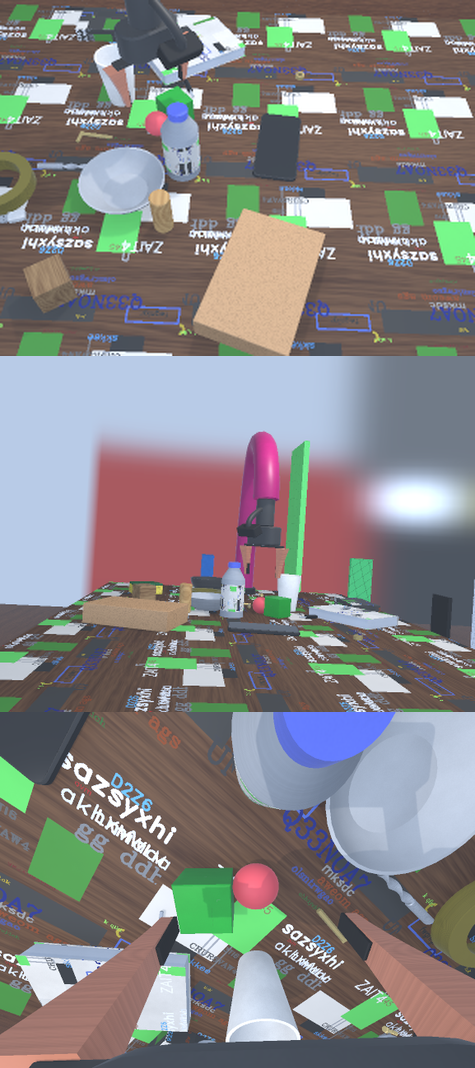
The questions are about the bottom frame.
> to reach the bowl at column 420, row 790 the gripper should move how much each direction in its frame
Options: left: 0.141 m, up: 0.071 m, forward: 0.092 m | left: 0.141 m, down: 0.071 m, forward: 0.092 m | right: 0.141 m, up: 0.071 m, forward: 0.092 m | right: 0.141 m, down: 0.071 m, forward: 0.092 m
right: 0.141 m, up: 0.071 m, forward: 0.092 m
> Check whether the hex key sits less than 0.3 m away from the jaw tips.
Options: No | Yes
Yes
> How would you describe where the book is, relative to the fingers, on all three gripper axes?
Options: left: 0.189 m, down: 0.093 m, forward: 0.075 m | right: 0.189 m, down: 0.093 m, forward: 0.075 m | left: 0.189 m, up: 0.093 m, forward: 0.075 m | right: 0.189 m, up: 0.093 m, forward: 0.075 m
left: 0.189 m, down: 0.093 m, forward: 0.075 m
> How far above or below the gripper's pointing line is the cup in the wrist camera image?
Options: up: 0.093 m | down: 0.093 m
down: 0.093 m
> Say whether the drill bit is left of the gripper.
Options: No | Yes
No
